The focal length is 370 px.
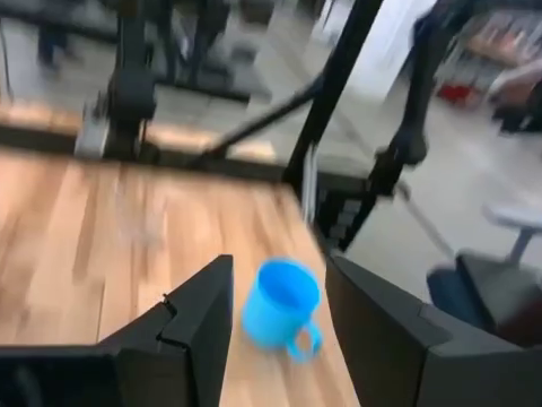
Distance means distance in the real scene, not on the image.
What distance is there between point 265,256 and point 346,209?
406 mm

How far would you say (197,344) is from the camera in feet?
0.201

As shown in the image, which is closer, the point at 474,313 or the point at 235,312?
the point at 235,312

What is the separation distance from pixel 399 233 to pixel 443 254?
0.286m

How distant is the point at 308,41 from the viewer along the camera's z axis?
14.016ft

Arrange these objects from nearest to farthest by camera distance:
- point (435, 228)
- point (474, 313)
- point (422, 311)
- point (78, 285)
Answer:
point (422, 311) < point (78, 285) < point (474, 313) < point (435, 228)

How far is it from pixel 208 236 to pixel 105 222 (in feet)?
0.543

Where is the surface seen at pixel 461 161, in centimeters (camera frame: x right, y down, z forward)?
(191.3, -42.7, 380.5)

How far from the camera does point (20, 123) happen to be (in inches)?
25.98

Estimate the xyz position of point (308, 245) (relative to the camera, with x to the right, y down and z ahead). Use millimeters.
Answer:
(69, 79, 686)

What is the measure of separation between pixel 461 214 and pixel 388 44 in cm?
191.6

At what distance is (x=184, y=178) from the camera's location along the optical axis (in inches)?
28.50

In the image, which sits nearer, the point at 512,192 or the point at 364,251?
the point at 364,251

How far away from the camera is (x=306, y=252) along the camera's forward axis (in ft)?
2.192

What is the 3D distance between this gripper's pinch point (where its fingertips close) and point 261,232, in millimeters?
563

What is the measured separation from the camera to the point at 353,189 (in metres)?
0.935

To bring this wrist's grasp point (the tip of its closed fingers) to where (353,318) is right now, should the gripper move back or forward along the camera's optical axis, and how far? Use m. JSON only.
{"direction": "back", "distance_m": 0.024}

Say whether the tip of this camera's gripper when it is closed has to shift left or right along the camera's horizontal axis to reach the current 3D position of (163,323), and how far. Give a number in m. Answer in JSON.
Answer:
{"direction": "left", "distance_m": 0.022}

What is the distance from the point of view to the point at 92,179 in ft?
2.057

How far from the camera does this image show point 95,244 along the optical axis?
519 mm

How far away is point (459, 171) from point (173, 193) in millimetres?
3469

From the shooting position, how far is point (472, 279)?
1411 mm

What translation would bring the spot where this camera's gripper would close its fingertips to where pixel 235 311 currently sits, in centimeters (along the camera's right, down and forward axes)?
(-5.4, 13.2, 40.1)

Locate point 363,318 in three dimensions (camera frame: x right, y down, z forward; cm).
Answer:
(2.0, 2.5, 8.1)

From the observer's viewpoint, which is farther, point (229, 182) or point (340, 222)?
point (340, 222)

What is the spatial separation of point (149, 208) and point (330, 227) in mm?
517

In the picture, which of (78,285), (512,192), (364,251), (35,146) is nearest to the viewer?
(78,285)
